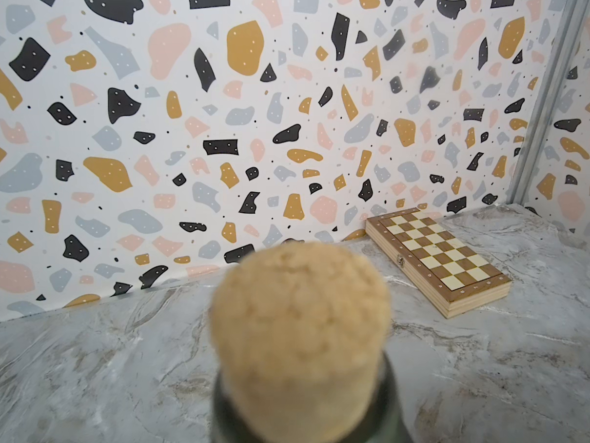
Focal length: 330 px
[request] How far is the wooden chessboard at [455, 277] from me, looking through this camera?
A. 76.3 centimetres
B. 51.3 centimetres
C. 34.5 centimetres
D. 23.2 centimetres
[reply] B.
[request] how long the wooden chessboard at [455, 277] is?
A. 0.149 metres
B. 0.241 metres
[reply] B.
